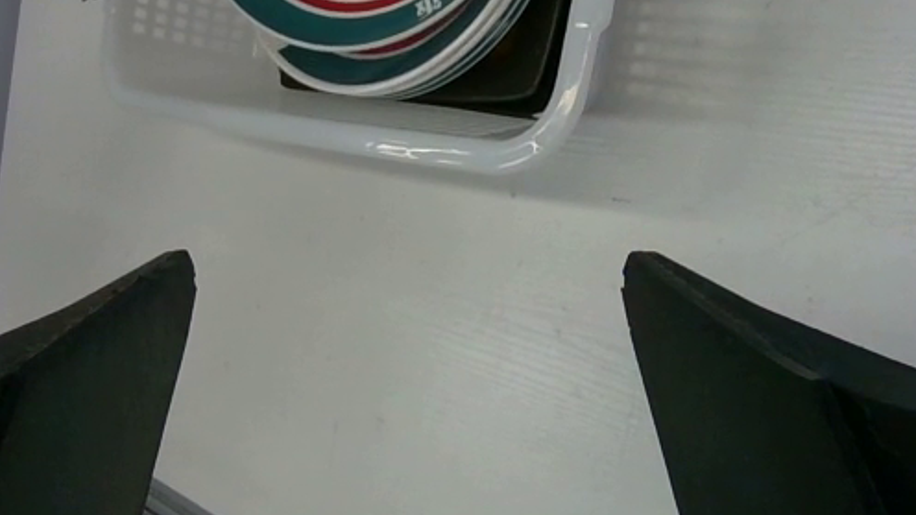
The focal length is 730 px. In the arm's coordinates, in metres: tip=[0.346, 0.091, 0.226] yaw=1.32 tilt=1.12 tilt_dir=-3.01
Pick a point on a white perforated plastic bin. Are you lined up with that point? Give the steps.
White perforated plastic bin: pixel (181, 58)
Spot straight below the gripper: (719, 264)
Error right in the picture ≈ -0.329 m
Error up in the picture ≈ 0.144 m
Picture right, in the arm's axes = (cos(yaw), sin(yaw)) = (cos(1.32), sin(1.32)) = (0.248, 0.969)
Picture up, in the arm's axes = (-sin(yaw), cos(yaw)) = (-0.969, 0.248)
Move = error right * picture right + error up * picture up = -0.329 * (0.248, 0.969) + 0.144 * (-0.969, 0.248) = (-0.221, -0.283) m
New position = tip + move = (0.346, 0.091) + (-0.221, -0.283) = (0.125, -0.192) m
Length of the move = sqrt((-0.221)^2 + (-0.283)^2) = 0.359 m
Lined up (within 0.02 m)? 0.359 >= 0.02, so no
